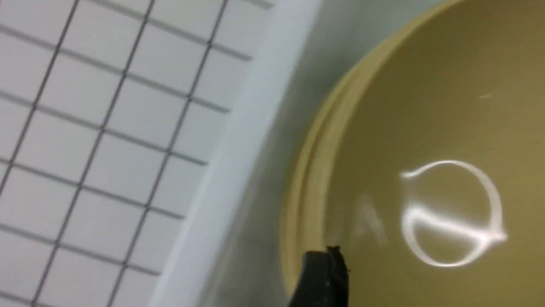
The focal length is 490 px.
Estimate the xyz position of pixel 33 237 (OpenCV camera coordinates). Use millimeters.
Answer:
(-157, 56, 325)

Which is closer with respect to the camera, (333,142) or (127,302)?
(333,142)

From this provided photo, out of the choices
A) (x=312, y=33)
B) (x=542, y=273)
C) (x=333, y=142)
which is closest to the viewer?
(x=333, y=142)

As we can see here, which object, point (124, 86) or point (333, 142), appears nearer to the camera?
point (333, 142)

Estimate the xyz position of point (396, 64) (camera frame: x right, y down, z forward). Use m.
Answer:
(0.055, -0.040, 0.217)

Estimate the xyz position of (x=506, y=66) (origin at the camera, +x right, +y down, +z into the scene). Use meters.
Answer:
(0.126, -0.047, 0.262)

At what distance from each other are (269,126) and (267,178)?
1.45 inches

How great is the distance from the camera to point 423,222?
292mm

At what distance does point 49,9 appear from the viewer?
0.337 metres

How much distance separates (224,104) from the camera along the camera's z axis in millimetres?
348

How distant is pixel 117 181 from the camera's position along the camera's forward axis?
33.7 centimetres

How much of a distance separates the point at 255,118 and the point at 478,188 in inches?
6.02

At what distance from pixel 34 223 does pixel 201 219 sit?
109 mm

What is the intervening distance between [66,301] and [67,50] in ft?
0.552

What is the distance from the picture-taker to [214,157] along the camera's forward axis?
0.338m

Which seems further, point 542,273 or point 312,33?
point 312,33

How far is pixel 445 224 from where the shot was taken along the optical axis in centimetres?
29.4

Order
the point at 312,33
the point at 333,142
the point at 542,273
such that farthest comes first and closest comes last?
the point at 312,33 → the point at 542,273 → the point at 333,142

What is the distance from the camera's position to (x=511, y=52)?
0.254 m

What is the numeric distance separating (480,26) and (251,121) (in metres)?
0.163

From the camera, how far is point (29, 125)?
33.0 cm

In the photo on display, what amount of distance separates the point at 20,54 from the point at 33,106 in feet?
0.117

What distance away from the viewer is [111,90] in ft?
1.112
